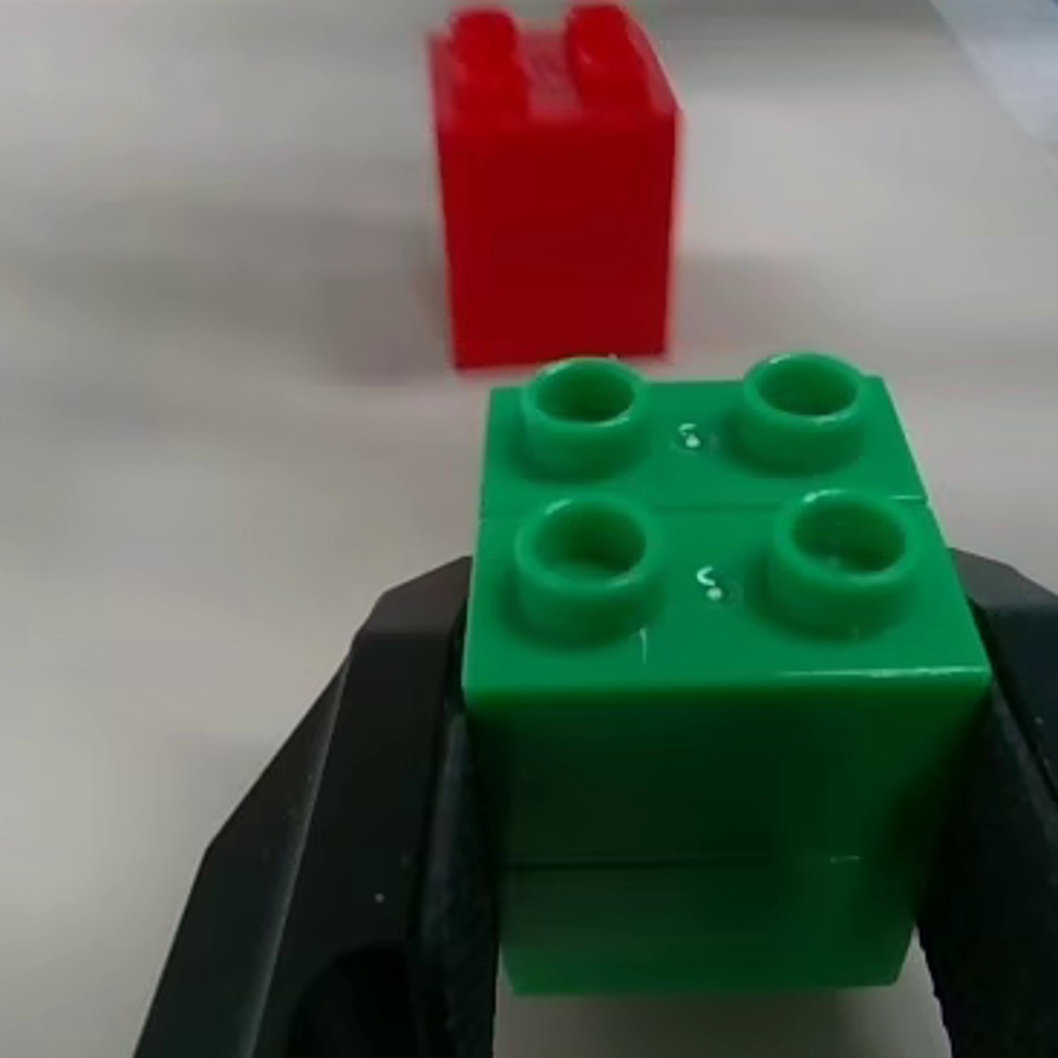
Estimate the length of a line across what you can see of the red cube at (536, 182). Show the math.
Real size ≈ 3.0 cm
Edge pixels: (443, 189), (674, 174)
Apparent size = √((674 - 443)² + (189 - 174)²) = 231 px
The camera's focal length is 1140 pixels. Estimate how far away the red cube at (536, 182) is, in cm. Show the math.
Distance = focal length · real size / apparent size = 1140 · 3.0 / 231 = 14.8 cm
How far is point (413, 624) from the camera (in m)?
0.078
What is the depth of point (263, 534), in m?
0.134
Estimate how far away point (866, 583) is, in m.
0.070
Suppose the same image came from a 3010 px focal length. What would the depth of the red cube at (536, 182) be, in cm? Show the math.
Distance = focal length · real size / apparent size = 3010 · 3.0 / 231 = 39.1 cm
